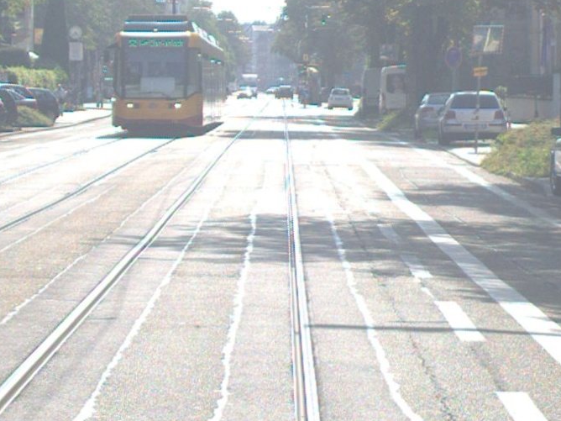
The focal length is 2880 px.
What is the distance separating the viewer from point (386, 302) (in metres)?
20.2

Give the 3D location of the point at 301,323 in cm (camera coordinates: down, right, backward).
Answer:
(70, 13, -1796)

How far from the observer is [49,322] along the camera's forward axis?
17.9 metres

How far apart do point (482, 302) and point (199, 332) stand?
345 cm

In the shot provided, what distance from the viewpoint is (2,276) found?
22330 mm

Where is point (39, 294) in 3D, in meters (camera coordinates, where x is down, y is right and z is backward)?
(0.59, -1.70, -20.39)

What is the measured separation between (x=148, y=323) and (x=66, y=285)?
317 centimetres

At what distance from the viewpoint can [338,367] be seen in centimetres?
1550

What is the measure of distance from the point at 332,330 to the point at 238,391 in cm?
380

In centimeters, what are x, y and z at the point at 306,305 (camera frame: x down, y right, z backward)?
(65, 18, -1972)

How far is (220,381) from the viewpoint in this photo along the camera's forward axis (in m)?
14.6

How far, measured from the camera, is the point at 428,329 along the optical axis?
1797 cm

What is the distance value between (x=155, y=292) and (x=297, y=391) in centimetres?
672

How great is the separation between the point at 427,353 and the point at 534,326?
2.14m

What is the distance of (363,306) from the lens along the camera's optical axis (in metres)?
19.7

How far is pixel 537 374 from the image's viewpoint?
49.8ft

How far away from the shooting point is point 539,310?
19712mm
